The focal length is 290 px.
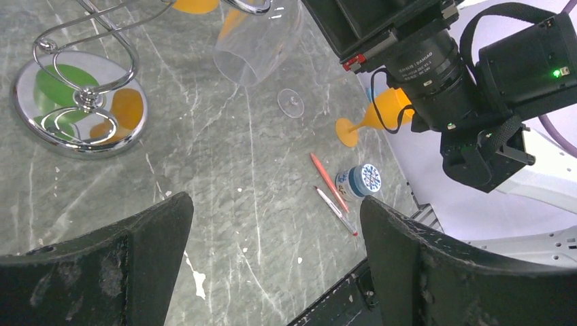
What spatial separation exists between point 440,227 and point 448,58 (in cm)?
68.0

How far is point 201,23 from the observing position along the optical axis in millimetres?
538

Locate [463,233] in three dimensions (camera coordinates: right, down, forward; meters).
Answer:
(0.469, 0.183, 0.776)

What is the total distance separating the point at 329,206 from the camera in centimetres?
58.0

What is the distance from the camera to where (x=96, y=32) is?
41.7 centimetres

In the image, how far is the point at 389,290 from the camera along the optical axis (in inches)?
4.19

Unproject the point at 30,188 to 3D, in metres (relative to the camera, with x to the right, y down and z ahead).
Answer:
(-0.283, 0.026, 0.320)

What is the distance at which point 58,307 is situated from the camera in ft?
0.21

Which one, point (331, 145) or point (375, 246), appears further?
point (331, 145)

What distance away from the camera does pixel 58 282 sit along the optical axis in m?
0.06

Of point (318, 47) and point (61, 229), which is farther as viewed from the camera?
point (318, 47)

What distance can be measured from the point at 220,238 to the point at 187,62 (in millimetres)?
296

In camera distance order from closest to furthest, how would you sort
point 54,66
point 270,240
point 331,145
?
1. point 54,66
2. point 270,240
3. point 331,145

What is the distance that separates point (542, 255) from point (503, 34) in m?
0.46

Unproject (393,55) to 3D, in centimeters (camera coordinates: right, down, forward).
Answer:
(8.6, -9.0, 23.8)

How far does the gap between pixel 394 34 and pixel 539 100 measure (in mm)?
138

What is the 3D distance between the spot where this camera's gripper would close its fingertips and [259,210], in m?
0.34

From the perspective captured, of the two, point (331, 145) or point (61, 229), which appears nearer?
point (61, 229)

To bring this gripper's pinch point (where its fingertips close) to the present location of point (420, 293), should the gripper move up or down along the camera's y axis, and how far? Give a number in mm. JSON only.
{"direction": "down", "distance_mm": 19}

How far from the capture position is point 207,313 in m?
0.39

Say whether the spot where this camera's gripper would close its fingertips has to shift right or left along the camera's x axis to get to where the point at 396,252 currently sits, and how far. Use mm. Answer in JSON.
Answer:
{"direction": "right", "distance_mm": 43}

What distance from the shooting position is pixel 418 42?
228mm

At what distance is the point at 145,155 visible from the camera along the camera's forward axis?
1.324ft

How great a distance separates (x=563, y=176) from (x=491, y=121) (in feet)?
0.31

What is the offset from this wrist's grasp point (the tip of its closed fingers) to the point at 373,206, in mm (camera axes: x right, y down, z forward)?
(43, 1, -22)

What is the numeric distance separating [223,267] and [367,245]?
0.33 meters

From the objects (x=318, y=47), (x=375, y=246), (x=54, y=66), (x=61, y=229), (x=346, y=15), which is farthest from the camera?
(x=318, y=47)
